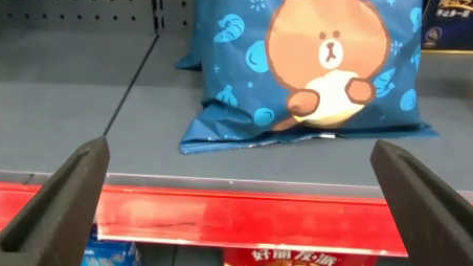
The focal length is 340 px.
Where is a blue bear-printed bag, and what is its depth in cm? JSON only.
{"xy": [305, 51], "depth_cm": 20.9}
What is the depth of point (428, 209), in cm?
9.1
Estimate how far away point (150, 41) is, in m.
0.398
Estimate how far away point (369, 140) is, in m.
0.258
